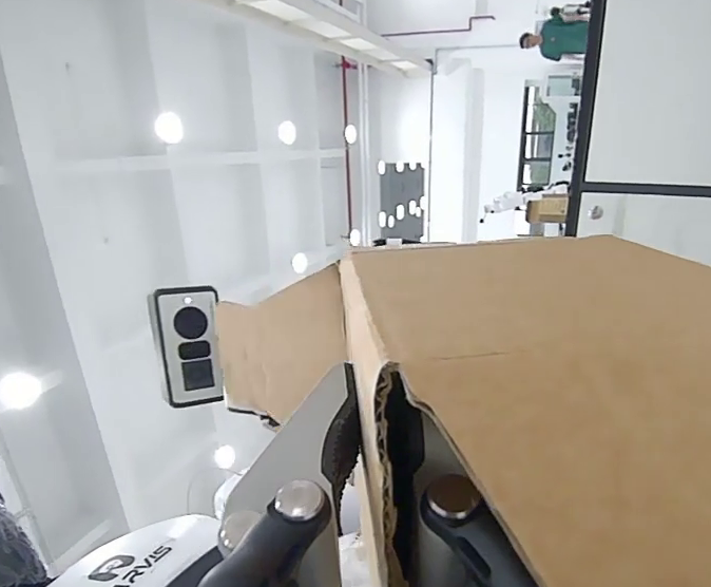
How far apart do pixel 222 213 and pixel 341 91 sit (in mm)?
2952

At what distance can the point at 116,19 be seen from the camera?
4.613 m

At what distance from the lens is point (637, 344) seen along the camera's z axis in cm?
10.3

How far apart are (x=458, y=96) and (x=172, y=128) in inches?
147.46

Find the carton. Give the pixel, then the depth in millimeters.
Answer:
[647, 430], 79 millimeters

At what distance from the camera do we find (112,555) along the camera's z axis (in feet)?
1.381

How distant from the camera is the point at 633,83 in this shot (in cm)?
84.8

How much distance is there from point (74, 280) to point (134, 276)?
498 mm

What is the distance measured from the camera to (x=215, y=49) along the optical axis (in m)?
5.337

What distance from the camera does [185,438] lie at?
4695 millimetres

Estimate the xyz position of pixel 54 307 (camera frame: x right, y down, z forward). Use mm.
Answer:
(-2178, 124, 3908)

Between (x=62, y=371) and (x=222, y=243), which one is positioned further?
(x=222, y=243)

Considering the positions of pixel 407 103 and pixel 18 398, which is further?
pixel 407 103

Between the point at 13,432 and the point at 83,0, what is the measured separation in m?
3.285

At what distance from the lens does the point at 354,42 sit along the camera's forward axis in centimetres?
638.3

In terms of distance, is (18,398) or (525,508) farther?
(18,398)

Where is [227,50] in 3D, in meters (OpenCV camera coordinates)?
(-1.237, -2.315, 5.440)

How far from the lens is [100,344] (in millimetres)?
4132
